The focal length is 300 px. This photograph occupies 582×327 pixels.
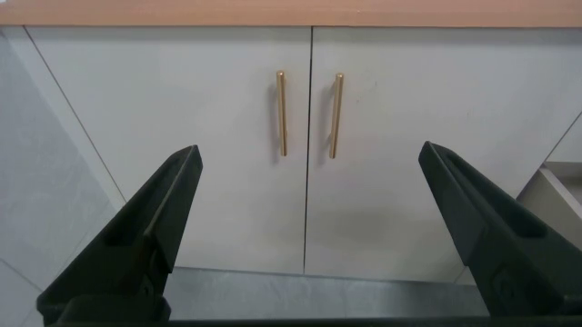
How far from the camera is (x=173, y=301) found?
0.85 m

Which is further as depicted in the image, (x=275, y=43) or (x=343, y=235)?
(x=343, y=235)

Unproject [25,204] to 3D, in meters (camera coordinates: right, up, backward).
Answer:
(-0.392, -0.059, -0.436)

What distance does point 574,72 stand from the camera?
38.8 centimetres

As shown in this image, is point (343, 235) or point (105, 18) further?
point (343, 235)

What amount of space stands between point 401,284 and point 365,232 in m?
0.37

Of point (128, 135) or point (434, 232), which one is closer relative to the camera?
point (128, 135)

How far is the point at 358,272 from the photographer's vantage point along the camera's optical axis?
777 millimetres

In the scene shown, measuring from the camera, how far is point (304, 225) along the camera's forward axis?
25.27 inches

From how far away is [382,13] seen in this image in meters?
0.34

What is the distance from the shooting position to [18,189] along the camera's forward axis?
423mm

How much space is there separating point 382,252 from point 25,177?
0.69 meters

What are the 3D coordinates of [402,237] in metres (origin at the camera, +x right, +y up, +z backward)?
(0.253, -0.161, -0.661)

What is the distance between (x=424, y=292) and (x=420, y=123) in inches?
25.54

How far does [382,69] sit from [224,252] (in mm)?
559

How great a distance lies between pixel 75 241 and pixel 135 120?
0.27 meters

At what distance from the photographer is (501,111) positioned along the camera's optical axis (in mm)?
433

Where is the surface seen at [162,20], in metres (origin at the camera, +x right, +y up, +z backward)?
(-0.152, 0.174, -0.352)

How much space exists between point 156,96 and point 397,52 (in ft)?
1.12

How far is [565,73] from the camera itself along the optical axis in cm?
39.0

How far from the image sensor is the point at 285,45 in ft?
1.23

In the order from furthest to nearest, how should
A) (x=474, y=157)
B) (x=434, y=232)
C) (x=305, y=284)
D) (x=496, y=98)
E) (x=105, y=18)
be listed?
(x=305, y=284), (x=434, y=232), (x=474, y=157), (x=496, y=98), (x=105, y=18)

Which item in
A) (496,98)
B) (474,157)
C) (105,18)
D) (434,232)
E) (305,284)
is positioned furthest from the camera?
(305,284)
